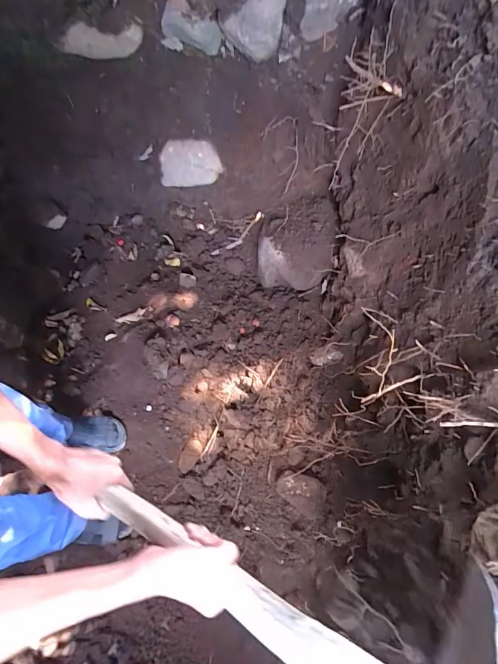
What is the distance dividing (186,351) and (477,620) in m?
0.919

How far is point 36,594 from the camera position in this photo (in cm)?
37.5

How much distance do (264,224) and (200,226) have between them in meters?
0.276

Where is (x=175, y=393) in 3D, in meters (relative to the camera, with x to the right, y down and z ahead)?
(-0.223, 0.187, 1.172)

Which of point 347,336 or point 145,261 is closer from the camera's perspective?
point 347,336

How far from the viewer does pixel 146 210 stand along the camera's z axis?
4.468 ft

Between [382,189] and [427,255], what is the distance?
0.708 ft

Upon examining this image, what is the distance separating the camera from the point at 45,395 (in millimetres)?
1214

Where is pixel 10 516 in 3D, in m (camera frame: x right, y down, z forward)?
(-0.454, 0.352, 0.739)

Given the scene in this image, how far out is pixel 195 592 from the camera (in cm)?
43.1

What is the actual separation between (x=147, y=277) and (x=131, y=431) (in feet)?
1.675

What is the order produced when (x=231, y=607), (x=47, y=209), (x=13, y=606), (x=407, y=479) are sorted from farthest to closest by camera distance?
1. (x=47, y=209)
2. (x=407, y=479)
3. (x=231, y=607)
4. (x=13, y=606)

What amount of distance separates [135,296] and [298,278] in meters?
0.548

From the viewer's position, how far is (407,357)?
80.9cm

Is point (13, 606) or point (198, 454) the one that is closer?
point (13, 606)

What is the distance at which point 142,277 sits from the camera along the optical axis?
52.49 inches

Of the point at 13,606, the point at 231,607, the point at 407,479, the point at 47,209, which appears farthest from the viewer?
the point at 47,209

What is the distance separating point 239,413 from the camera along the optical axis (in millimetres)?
1101

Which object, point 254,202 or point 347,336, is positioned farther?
point 254,202

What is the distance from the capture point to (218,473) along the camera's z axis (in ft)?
3.528

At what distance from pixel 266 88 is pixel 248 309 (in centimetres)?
60.3

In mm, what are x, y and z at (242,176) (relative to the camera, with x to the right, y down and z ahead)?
(-20, -491, 1231)

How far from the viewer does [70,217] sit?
1306mm
